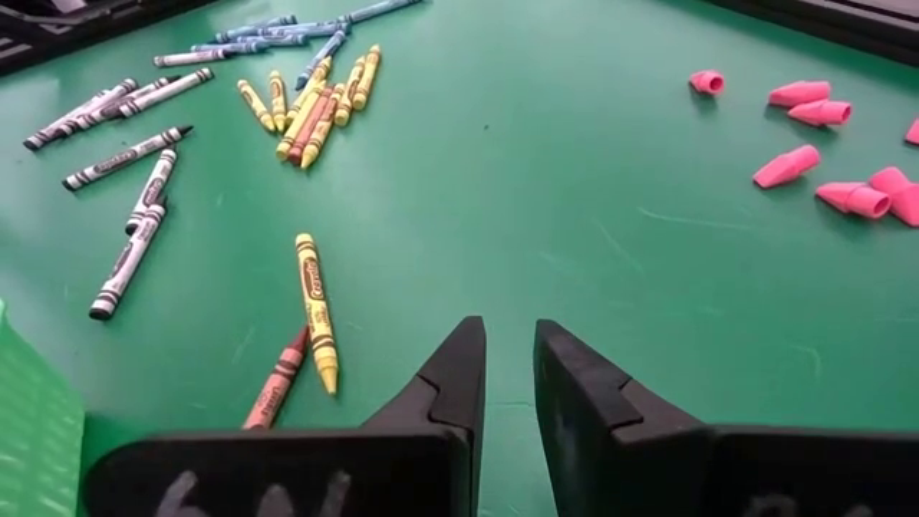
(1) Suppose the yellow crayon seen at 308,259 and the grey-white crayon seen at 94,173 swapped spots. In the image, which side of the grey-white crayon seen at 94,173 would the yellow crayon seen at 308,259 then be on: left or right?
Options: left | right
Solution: left
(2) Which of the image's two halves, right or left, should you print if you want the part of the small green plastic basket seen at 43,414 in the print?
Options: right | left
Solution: left
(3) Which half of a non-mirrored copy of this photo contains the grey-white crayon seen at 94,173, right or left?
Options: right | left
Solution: left
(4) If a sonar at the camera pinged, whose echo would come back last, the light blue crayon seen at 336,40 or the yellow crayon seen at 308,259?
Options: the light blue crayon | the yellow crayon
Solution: the light blue crayon
